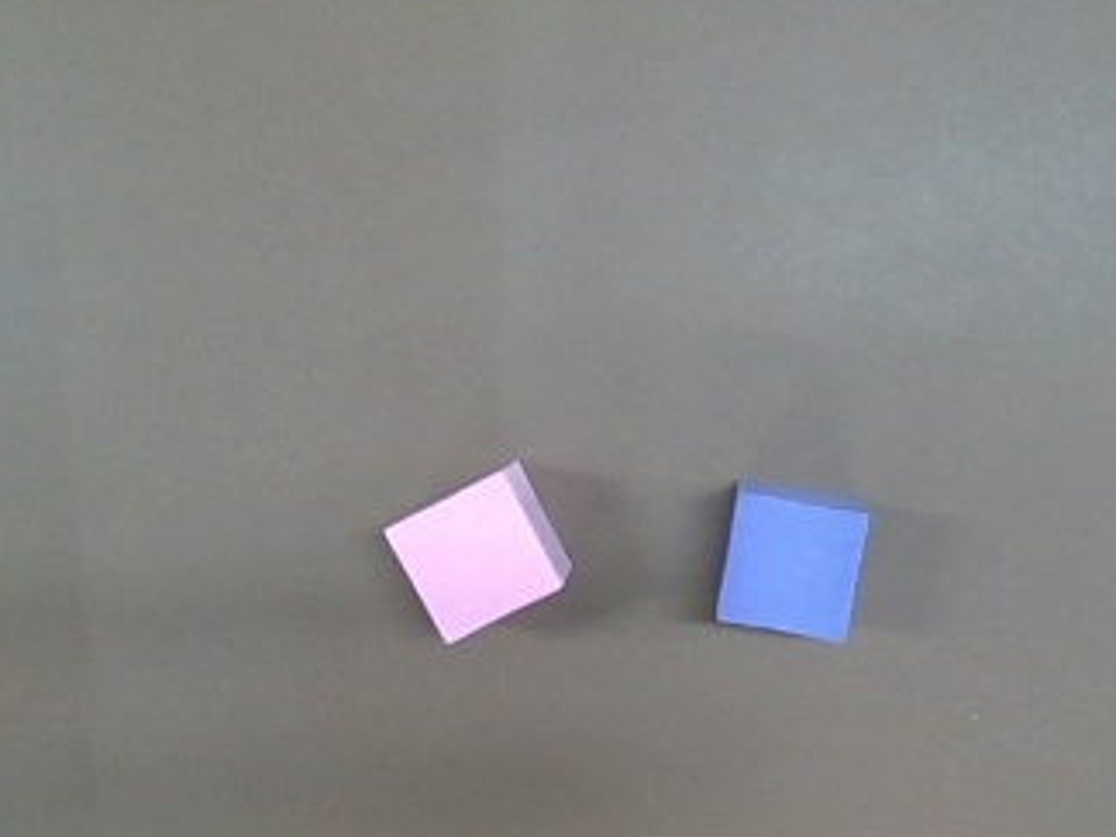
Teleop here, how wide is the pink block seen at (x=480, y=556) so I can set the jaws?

About 6.7 cm

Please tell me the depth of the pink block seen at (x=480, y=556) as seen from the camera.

About 60.1 cm

